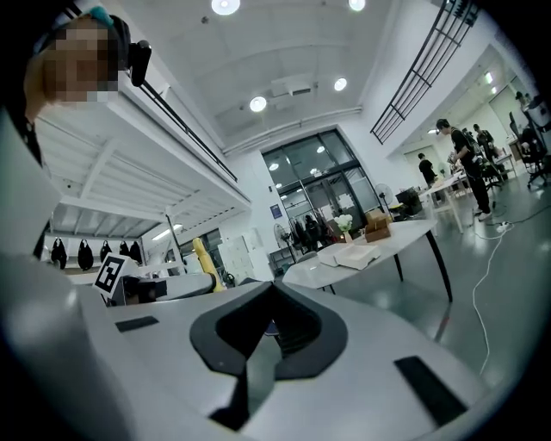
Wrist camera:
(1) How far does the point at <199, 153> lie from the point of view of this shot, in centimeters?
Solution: 170.1 cm
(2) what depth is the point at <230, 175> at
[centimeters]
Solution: 416.5 cm
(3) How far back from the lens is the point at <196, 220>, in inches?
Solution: 161.3 in
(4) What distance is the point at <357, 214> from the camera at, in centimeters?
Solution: 428.2 cm
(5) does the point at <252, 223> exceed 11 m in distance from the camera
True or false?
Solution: false
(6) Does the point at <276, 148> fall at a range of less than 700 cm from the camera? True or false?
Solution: true
